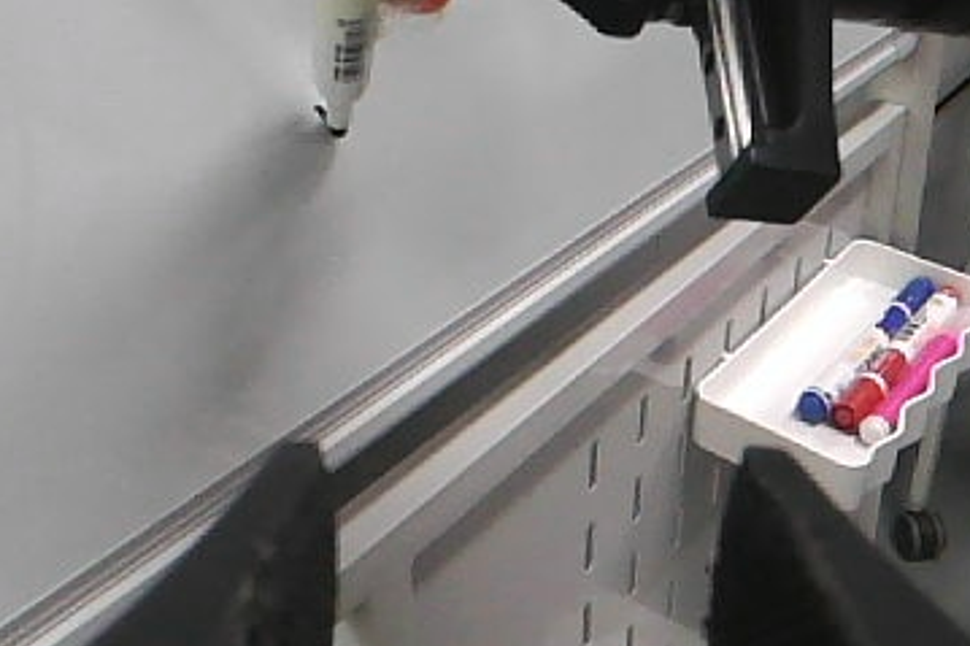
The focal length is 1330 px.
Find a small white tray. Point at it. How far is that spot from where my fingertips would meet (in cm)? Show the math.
Where the fingertips would meet: at (529, 538), depth ≈ 11.6 cm
Small white tray: at (744, 404), depth ≈ 61.7 cm
Forward = object depth - fingertip depth = 61.7 - 11.6 = 50.1 cm
Right of the fingertips ≈ 9.8 cm
Down from the fingertips ≈ 8.0 cm
Total distance = √(forward² + right² + down²) = √(50.1² + 9.8² + 8.0²) = 51.7 cm
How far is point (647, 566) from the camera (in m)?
0.621
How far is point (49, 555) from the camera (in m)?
0.307
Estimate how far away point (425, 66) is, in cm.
38.1
